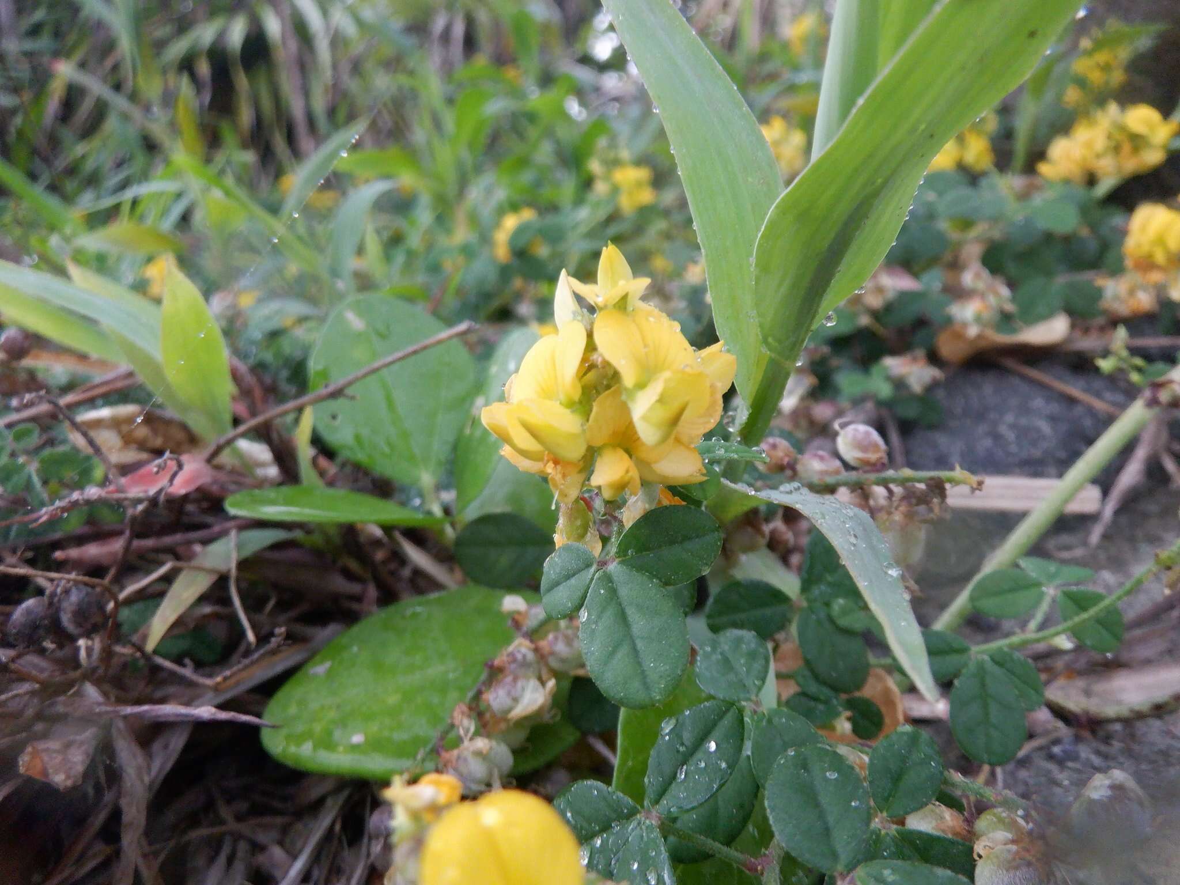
estimated width of the pea-like yellow flower @ <611, 393> ... 3.3 cm
estimated depth of the green stem @ <893, 479> ... 15.9 cm
